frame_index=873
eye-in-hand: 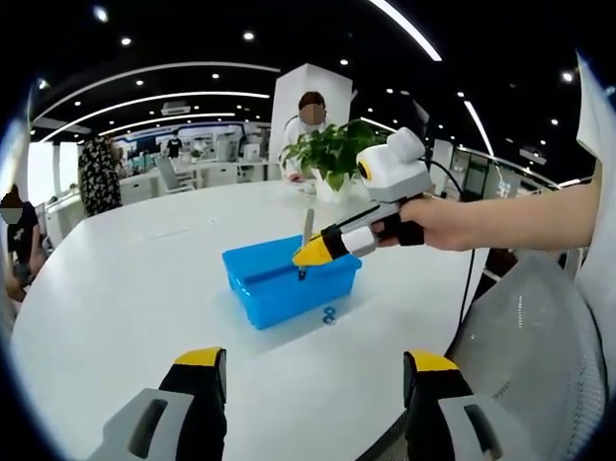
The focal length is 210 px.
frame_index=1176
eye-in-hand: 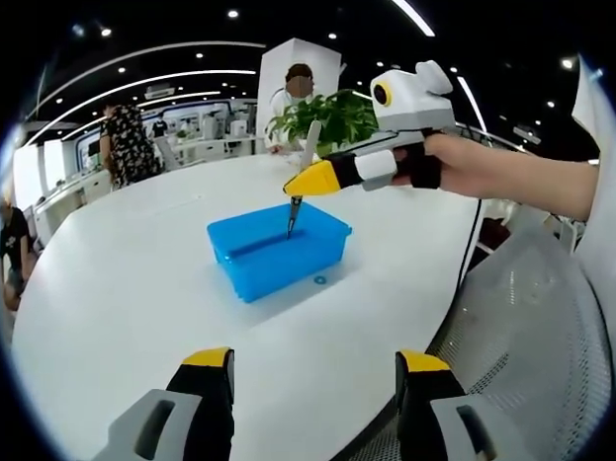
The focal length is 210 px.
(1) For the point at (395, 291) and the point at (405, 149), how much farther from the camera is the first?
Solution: 9.4 cm
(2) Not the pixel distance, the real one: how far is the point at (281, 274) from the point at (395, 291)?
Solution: 14.9 cm
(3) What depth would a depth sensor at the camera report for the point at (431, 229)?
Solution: 43.1 cm
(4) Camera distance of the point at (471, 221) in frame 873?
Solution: 17.7 cm
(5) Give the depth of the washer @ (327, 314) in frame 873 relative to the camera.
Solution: 25.8 cm
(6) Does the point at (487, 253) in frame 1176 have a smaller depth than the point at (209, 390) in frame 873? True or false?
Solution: false
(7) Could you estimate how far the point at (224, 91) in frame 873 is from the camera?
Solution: 366.2 cm
